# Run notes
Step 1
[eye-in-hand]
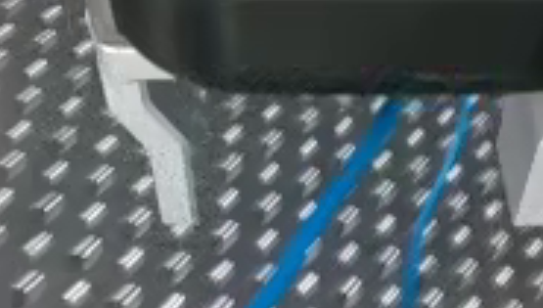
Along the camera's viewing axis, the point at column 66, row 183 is 0.287 m out.
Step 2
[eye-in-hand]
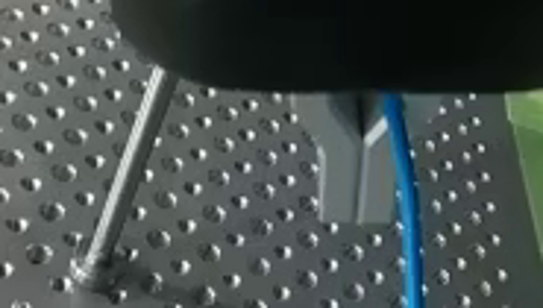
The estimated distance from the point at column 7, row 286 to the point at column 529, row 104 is 0.306 m.
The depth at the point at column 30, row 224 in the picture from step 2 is 0.319 m.
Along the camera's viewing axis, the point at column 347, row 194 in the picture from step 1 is 0.314 m out.
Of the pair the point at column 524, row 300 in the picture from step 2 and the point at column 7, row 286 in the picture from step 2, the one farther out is the point at column 524, row 300 in the picture from step 2.
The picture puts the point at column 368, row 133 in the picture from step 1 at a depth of 0.335 m.
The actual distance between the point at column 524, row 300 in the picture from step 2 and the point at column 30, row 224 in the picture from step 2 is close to 0.207 m.
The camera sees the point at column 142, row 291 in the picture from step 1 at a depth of 0.270 m.
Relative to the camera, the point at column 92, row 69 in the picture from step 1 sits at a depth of 0.321 m.
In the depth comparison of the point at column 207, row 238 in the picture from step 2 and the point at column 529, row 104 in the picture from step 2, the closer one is the point at column 207, row 238 in the picture from step 2.
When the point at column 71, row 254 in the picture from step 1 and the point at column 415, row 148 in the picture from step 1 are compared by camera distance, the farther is the point at column 415, row 148 in the picture from step 1.
